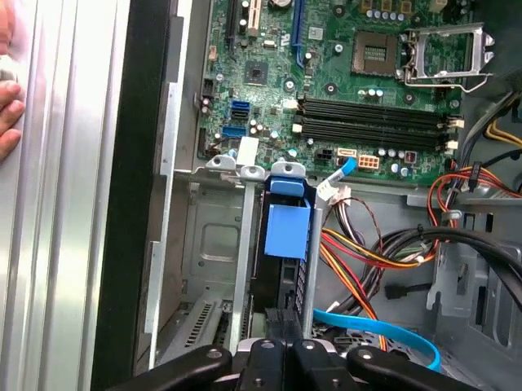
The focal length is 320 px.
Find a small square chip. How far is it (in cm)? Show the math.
Pixel: (256, 69)
Edges: (255, 85), (257, 61)
Size in the image = √((257 − 255)² + (85 − 61)²) = 24 px
Real size ≈ 2.2 cm
Depth = focal length × real size ÷ size in the image = 320 × 2.2 ÷ 24 = 29.3 cm
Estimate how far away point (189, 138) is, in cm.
28.6
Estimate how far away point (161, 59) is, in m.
0.148
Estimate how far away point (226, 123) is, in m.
0.304
